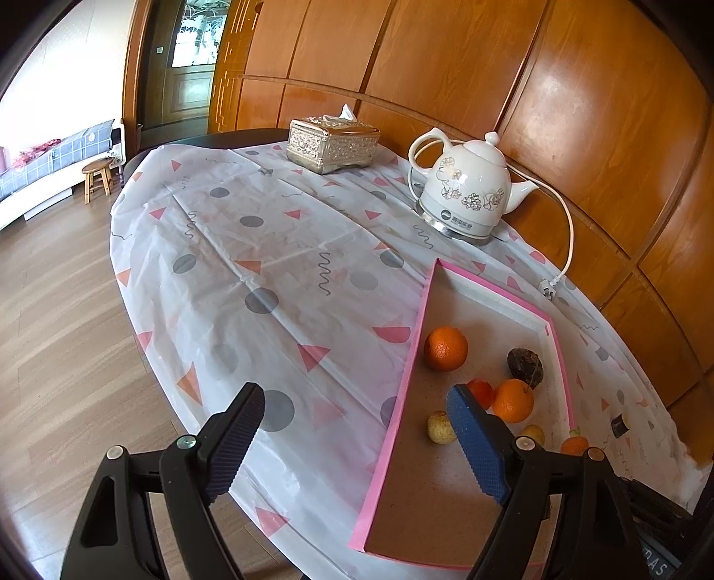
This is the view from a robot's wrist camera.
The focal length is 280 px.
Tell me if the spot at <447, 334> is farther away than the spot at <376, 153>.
no
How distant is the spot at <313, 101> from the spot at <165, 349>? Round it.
85 centimeters
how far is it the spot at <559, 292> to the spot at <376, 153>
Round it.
52 centimeters
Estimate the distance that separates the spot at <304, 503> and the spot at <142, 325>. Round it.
21 centimeters
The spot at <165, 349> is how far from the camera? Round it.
20 centimeters
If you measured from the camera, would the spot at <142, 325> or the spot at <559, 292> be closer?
the spot at <142, 325>
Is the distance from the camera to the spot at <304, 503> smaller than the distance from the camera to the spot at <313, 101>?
yes
